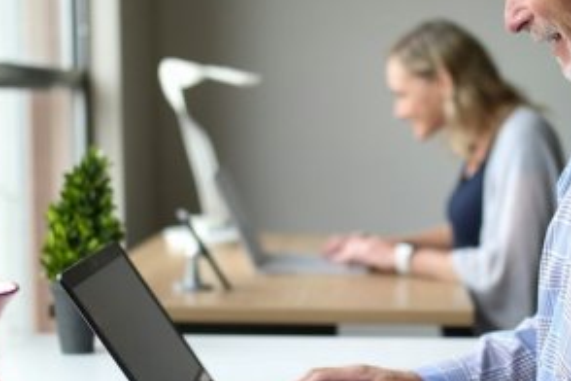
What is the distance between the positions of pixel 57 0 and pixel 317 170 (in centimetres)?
131

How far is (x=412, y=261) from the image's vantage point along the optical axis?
3108mm

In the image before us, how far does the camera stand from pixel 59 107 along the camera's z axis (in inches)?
141

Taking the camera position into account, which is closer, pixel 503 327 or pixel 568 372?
pixel 568 372

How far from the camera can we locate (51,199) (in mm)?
3360

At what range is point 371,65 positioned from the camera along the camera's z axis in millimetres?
4549

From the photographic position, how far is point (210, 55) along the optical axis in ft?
15.0

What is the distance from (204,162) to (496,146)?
85 centimetres

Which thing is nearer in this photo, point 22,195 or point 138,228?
point 22,195

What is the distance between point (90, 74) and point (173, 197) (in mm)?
813

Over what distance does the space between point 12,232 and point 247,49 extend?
1.76 metres

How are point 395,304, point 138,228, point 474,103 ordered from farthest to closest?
1. point 138,228
2. point 474,103
3. point 395,304

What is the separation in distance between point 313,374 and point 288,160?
2997 mm

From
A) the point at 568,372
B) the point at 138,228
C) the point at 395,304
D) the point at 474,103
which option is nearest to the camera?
the point at 568,372

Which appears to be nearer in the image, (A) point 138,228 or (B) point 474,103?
(B) point 474,103

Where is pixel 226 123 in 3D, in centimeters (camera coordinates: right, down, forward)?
(-22, -24, 459)

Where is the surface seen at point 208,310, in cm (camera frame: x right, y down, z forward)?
(-16, 25, 266)

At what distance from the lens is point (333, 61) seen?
4.56 metres

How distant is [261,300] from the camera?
2756mm

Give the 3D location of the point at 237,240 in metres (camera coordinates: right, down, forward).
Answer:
(-0.14, 0.15, 3.74)

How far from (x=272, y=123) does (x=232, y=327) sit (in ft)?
5.82

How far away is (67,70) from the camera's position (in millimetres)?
3636

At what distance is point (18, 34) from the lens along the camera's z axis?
315 cm
